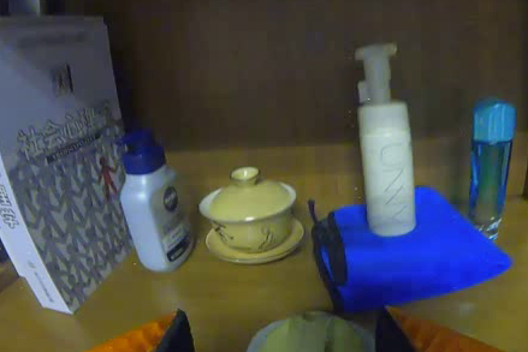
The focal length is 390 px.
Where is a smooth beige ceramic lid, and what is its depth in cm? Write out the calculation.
Location: (253, 198)
Edges: (204, 203), (286, 185)
Size in the image = √((286 - 204)² + (203 - 185)²) = 84 px
Physical size ≈ 7.2 cm
Distance from the camera = focal length × physical size / size in the image = 390 × 7.2 / 84 = 33.4 cm
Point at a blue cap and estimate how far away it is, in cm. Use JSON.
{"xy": [493, 111], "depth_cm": 27.4}
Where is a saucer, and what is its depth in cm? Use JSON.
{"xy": [221, 249], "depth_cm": 32.3}
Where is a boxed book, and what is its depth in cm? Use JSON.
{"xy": [40, 114], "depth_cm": 24.7}
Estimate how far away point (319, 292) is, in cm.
28.0
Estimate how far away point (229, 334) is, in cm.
24.0
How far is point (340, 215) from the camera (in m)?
0.37
